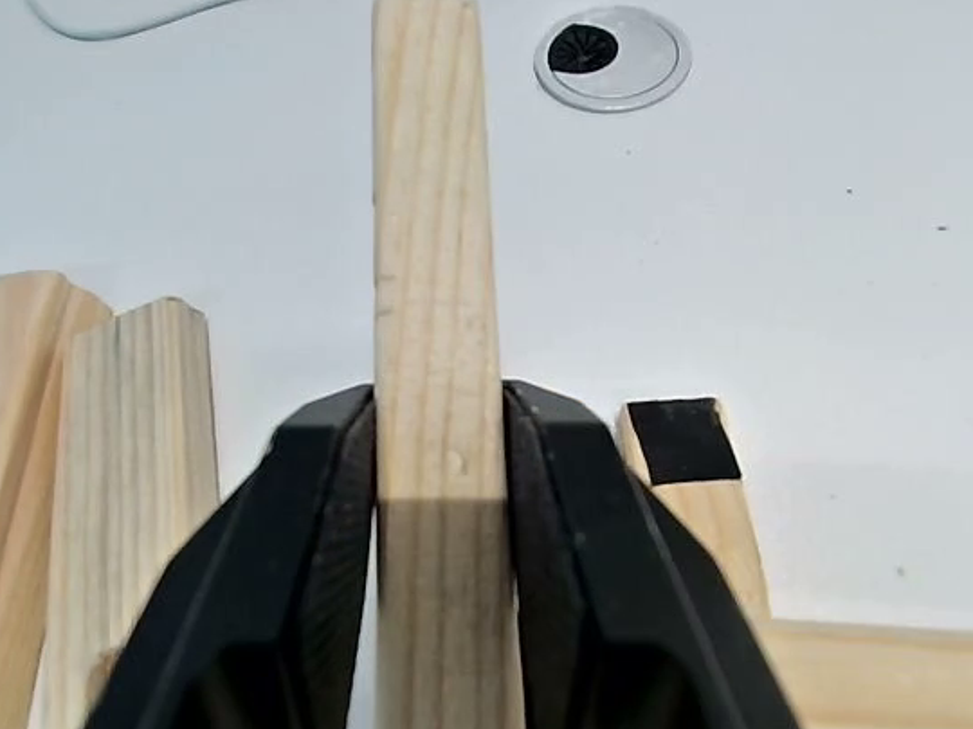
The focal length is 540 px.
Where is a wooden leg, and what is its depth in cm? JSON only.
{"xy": [427, 170], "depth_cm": 11.0}
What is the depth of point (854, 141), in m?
0.185
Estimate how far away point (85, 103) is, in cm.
24.4
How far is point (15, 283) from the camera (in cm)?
16.8
